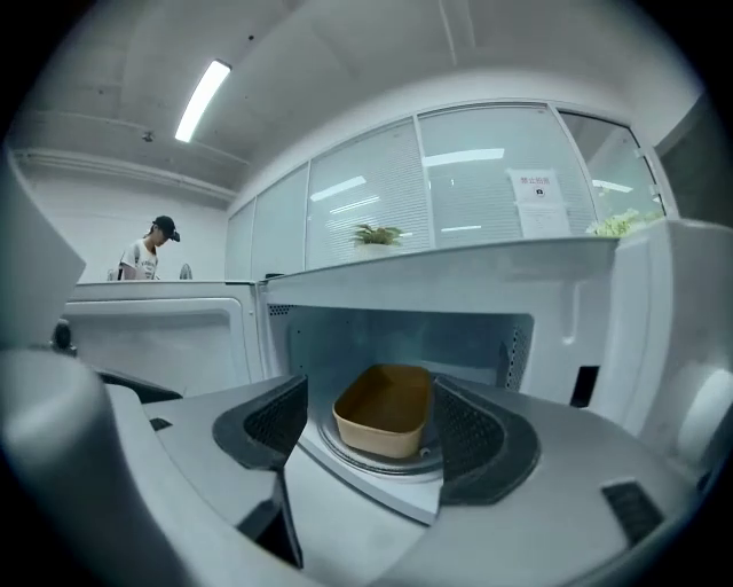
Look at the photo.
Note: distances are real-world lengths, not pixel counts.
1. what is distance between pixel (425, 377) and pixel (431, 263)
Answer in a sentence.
As the crow flies, pixel (425, 377) to pixel (431, 263) is 10.1 in.
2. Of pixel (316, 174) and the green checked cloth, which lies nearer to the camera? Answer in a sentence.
I'd need a view that shows the green checked cloth, and this one doesn't.
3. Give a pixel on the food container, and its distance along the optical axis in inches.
(386, 425), 8.1 in
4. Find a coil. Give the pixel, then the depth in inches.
I can't find the coil in this picture.
